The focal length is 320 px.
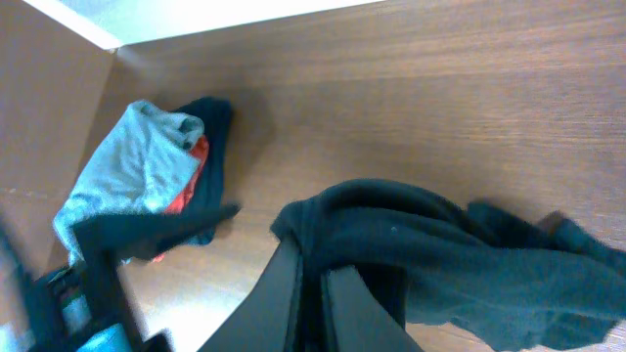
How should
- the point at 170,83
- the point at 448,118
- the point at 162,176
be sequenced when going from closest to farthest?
the point at 448,118
the point at 162,176
the point at 170,83

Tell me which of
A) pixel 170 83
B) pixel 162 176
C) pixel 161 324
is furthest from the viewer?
pixel 170 83

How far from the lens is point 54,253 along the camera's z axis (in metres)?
0.78

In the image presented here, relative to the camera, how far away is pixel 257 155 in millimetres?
577

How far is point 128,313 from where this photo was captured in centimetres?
15.7

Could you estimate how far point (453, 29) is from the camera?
47.6 cm

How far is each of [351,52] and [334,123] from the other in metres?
0.13

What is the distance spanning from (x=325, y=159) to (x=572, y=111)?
328 millimetres

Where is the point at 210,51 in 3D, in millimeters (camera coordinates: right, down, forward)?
(-224, -279, 713)

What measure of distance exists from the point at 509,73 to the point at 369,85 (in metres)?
0.20

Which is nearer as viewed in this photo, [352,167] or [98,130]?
[352,167]

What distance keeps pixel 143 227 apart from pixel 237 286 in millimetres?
383

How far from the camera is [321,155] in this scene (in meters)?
0.52

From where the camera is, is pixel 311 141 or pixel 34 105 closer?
pixel 311 141

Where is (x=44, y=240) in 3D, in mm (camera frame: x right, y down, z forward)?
(-670, 165, 791)

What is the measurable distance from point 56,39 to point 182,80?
0.36 meters

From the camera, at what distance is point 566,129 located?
38.1 cm

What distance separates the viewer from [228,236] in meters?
0.56

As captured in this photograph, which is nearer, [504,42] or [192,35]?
[504,42]

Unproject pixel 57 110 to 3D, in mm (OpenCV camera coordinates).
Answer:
(-635, -160, 789)

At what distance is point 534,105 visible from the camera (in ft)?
1.32

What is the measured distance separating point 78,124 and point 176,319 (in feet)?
1.99

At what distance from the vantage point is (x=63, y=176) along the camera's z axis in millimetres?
813
